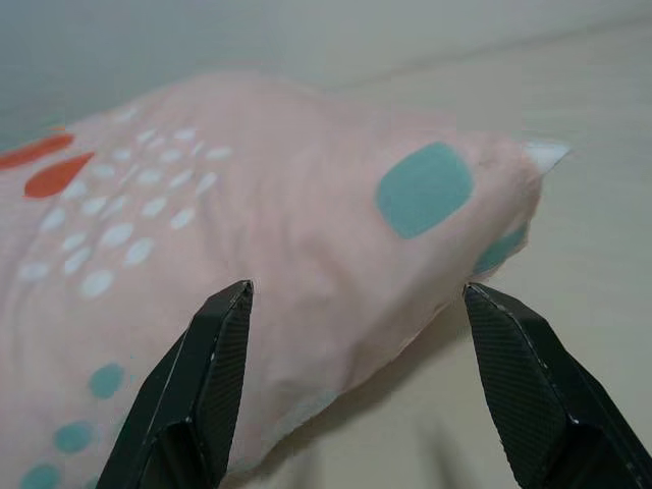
<question>In this image, which is closer: the spot at pixel 218,325 or the spot at pixel 357,139?</question>
<answer>the spot at pixel 218,325</answer>
<question>i need the depth for the spot at pixel 567,375
In metres, please. A rough figure will do.</question>
<answer>0.07 m</answer>
<question>Taking depth into account, what's the distance between the spot at pixel 281,202 and the spot at pixel 357,139 in metres? A rough figure will do.</question>
<answer>0.05 m</answer>
<question>Which object has the greater depth, the spot at pixel 356,427 or the spot at pixel 281,202?</question>
<answer>the spot at pixel 356,427</answer>
<question>The spot at pixel 399,312 from the spot at pixel 567,375, distance in metres? A rough figure will do.</question>
<answer>0.10 m</answer>
<question>Could you work out the distance between the spot at pixel 218,325 and the spot at pixel 527,174 in metres? A rough figure will do.</question>
<answer>0.14 m</answer>
